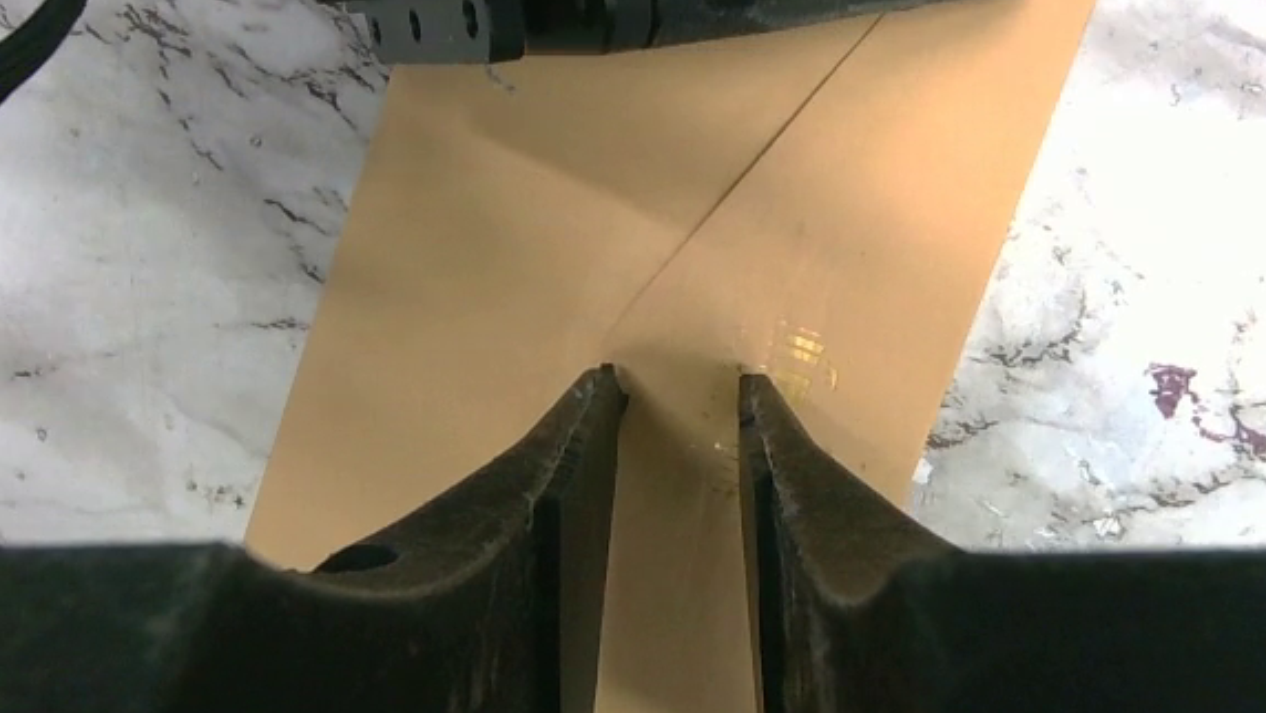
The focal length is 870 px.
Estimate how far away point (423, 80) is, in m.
0.153
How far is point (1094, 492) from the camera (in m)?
0.150
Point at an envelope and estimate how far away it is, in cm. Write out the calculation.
Pixel: (786, 202)
Endpoints: (375, 142), (955, 365)
Apparent size = √((955 − 375)² + (365 − 142)²) = 621 px
Physical size ≈ 10.9 cm
Distance = focal length × physical size / apparent size = 870 × 10.9 / 621 = 15.3 cm
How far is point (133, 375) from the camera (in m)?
0.163
